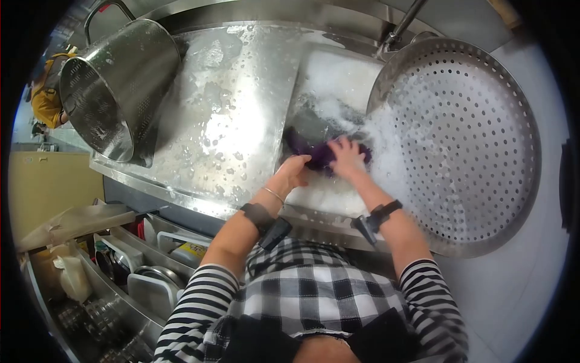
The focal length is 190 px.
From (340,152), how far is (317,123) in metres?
0.112

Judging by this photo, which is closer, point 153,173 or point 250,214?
point 250,214

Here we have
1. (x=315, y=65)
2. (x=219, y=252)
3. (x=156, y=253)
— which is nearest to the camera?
(x=219, y=252)

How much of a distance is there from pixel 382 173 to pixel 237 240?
0.449 meters

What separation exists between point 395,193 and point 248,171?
1.452ft

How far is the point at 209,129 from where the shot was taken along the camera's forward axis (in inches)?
19.09

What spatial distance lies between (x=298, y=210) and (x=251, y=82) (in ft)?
1.292

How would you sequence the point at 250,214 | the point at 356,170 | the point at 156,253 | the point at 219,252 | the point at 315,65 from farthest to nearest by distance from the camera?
1. the point at 156,253
2. the point at 315,65
3. the point at 356,170
4. the point at 250,214
5. the point at 219,252

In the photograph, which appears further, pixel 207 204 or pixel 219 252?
pixel 207 204

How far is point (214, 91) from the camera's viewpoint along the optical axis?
47.5 cm

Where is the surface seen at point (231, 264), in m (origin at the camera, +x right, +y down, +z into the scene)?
(-0.103, 0.137, 0.293)

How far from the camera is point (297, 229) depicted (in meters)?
0.561

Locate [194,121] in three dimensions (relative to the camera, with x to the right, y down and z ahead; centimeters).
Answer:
(-29.0, -19.3, 48.5)

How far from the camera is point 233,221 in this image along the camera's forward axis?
1.063 feet

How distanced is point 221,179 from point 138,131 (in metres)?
0.336

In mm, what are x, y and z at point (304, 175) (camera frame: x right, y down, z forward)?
(41, -29, 542)

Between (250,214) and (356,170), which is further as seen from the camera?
(356,170)

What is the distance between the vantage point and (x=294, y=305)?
0.194m

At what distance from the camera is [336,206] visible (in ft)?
1.679

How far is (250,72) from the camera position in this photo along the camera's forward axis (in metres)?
0.474

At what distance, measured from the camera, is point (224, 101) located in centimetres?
47.8

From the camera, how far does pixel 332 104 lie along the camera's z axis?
498 millimetres

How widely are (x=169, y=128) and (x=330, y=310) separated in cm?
63.6
